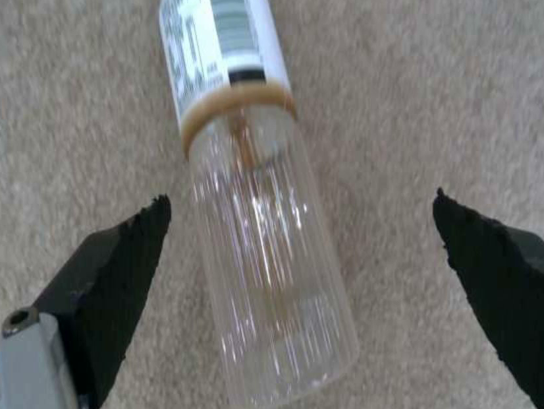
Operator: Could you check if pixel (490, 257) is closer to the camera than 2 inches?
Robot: nope
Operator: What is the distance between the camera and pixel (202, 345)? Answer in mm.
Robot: ~149 millimetres
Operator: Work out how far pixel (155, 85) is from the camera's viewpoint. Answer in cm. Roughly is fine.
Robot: ~17 centimetres
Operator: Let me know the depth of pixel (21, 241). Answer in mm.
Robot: ~158 millimetres
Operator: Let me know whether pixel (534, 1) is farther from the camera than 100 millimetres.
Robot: yep
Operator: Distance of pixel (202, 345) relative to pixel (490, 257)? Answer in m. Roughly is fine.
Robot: ~0.12 metres
